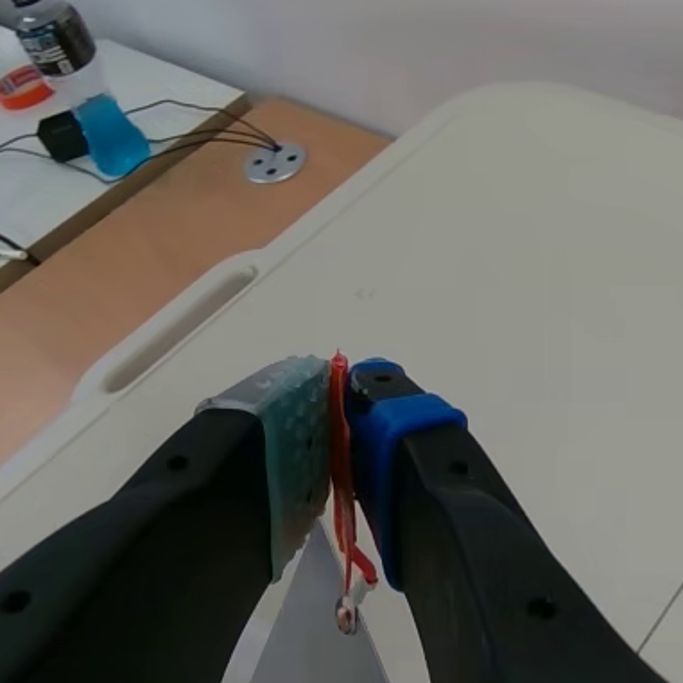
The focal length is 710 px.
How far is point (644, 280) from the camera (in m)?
0.332
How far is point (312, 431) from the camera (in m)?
0.118
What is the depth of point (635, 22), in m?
0.516
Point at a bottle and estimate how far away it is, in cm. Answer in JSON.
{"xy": [51, 31], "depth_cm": 71.2}
